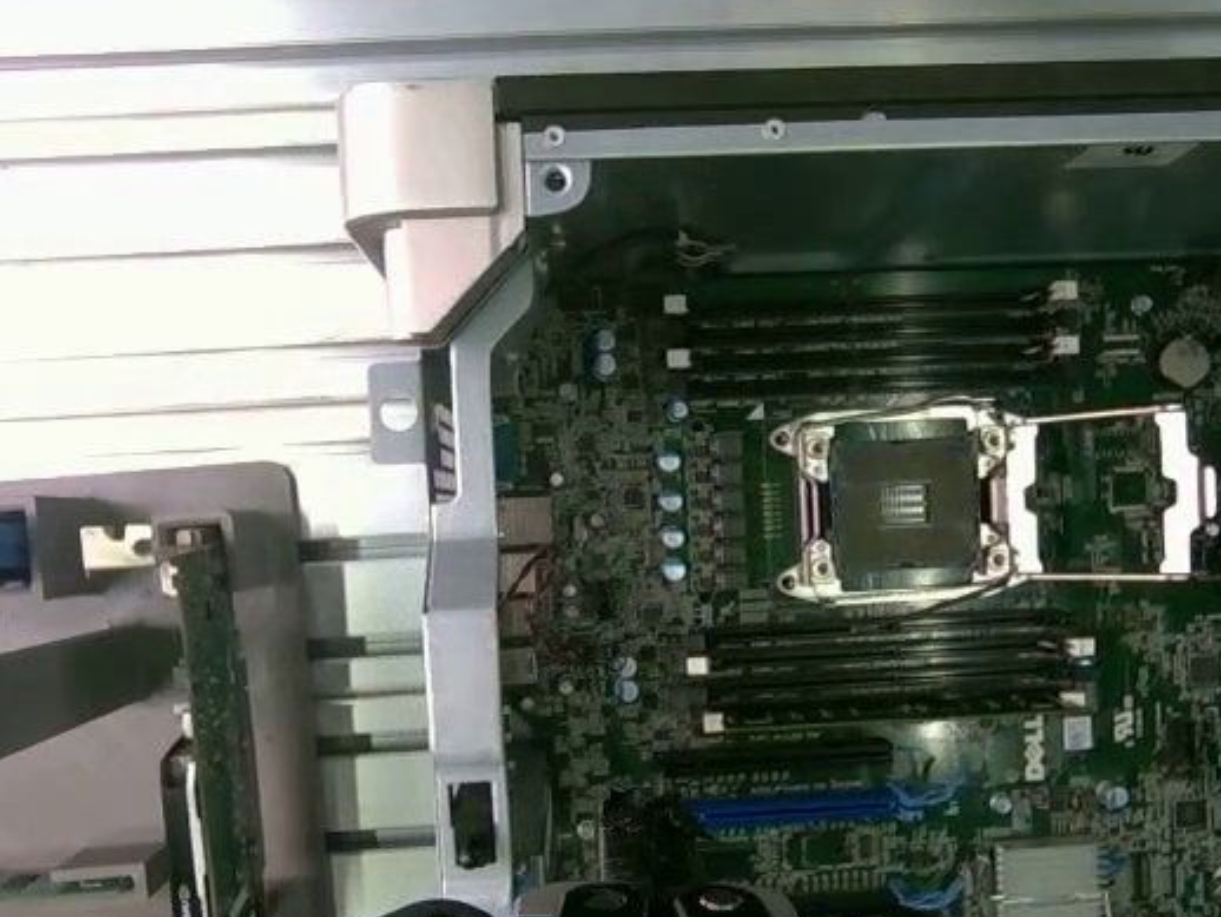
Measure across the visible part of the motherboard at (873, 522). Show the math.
True size ≈ 24.3 cm
Opposite edges: (870, 273), (878, 891)
Size in pixels = √((878 - 870)² + (891 - 273)²) = 618 px
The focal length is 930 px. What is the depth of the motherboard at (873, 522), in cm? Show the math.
Distance from the camera = focal length × true size / size in pixels = 930 × 24.3 / 618 = 36.6 cm
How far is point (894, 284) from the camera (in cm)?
35.8
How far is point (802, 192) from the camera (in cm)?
25.0
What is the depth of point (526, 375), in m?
0.357
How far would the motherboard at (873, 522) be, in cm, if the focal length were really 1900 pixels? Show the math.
Distance from the camera = focal length × true size / size in pixels = 1900 × 24.3 / 618 = 74.7 cm
